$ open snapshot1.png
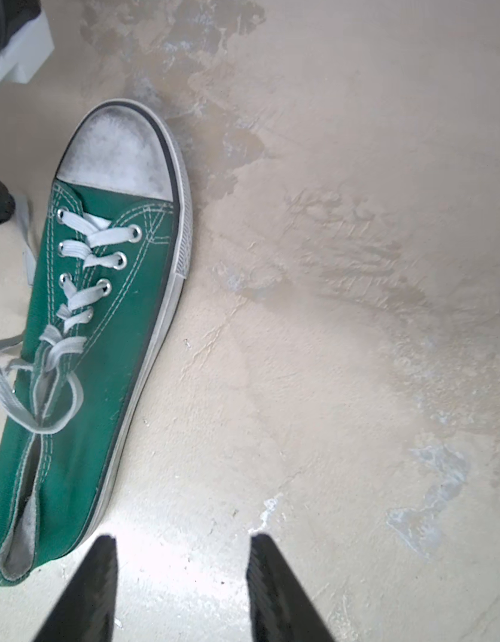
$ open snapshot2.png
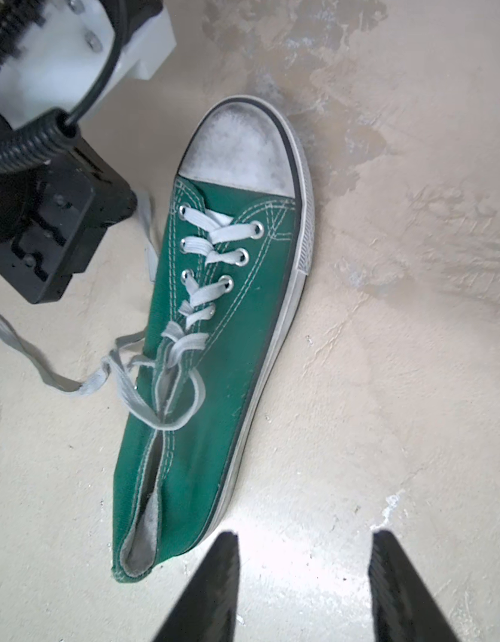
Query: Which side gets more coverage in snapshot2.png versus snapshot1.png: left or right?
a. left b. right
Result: a.
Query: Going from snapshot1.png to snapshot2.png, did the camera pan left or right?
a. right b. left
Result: b.
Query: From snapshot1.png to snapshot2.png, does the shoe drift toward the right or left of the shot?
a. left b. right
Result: b.
